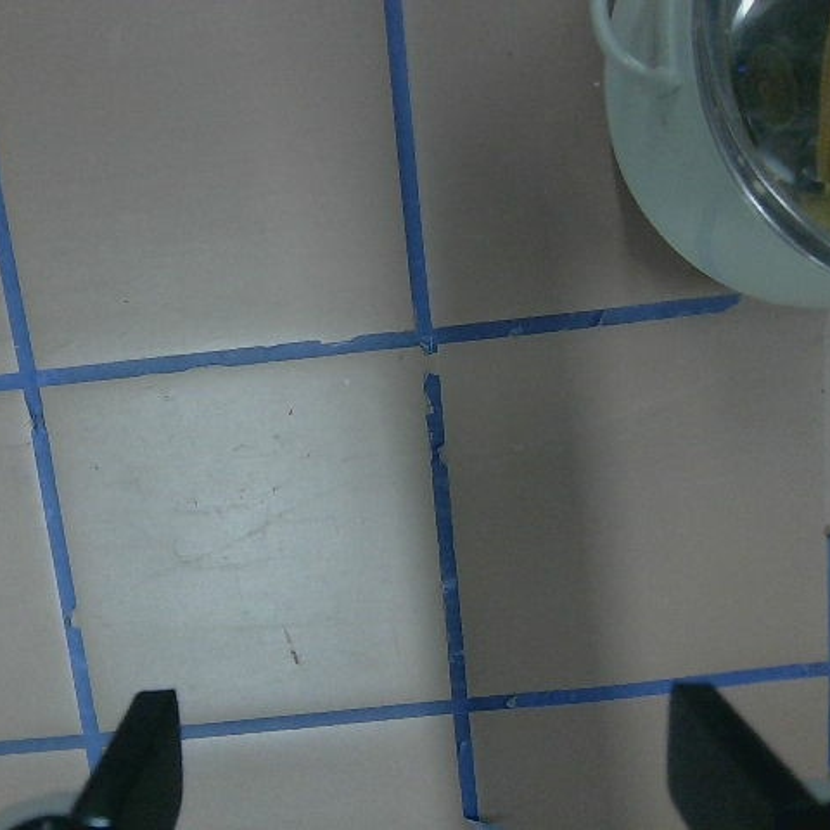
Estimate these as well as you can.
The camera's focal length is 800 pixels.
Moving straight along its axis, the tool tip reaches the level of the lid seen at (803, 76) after 10.4 inches.
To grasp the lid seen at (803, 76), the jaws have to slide right.
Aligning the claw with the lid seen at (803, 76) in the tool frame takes 8.4 inches right and 8.0 inches up.
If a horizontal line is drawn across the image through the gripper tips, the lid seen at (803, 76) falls above it.
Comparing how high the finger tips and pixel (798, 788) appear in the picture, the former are higher.
